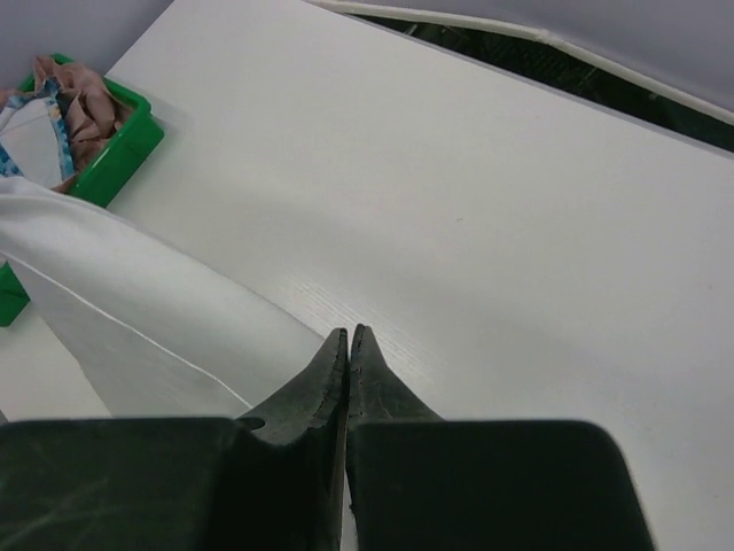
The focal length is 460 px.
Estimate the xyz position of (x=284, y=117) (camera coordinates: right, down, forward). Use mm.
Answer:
(-113, -215, 604)

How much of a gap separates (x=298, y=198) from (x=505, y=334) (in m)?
0.288

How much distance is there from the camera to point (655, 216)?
0.448 metres

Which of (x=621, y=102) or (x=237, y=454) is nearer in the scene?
(x=237, y=454)

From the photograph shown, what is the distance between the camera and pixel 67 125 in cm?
62.0

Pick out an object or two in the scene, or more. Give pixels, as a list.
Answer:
- skirt (126, 310)

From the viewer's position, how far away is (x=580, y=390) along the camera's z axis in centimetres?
40.6

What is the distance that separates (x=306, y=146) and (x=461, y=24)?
267 mm

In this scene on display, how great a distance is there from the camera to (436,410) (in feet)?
1.404

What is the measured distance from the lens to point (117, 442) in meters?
0.033

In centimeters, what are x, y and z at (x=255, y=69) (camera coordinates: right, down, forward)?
(-16.5, -30.2, 65.1)

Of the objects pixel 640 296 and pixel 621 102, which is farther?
pixel 621 102

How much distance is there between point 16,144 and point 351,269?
1.603 ft

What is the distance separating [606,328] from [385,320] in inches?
8.26

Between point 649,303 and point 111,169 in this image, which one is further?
point 111,169

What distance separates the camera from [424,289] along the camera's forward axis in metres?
0.473

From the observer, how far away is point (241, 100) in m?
0.634

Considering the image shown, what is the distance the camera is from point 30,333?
0.572 meters
